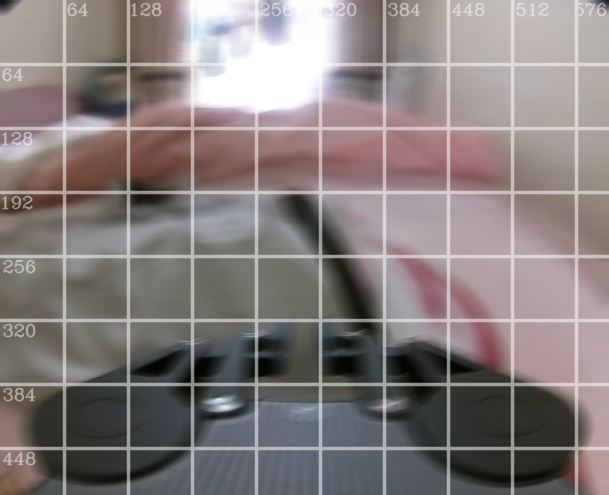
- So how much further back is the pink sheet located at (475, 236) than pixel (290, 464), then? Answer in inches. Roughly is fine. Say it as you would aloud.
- Thirteen inches
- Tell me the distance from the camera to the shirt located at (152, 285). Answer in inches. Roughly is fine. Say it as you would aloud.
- Eight inches
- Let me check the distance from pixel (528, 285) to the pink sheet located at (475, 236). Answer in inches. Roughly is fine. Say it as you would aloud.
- Five inches
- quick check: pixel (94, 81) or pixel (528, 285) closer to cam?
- Pixel (528, 285)
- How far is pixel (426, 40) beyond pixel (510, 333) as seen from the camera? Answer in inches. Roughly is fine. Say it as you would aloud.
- Fifty-eight inches
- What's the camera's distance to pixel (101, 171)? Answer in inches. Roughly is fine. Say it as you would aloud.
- Twenty inches
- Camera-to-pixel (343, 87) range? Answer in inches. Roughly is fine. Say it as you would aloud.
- Eighty-two inches
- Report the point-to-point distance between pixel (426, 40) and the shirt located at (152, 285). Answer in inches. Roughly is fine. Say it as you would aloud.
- One hundred two inches
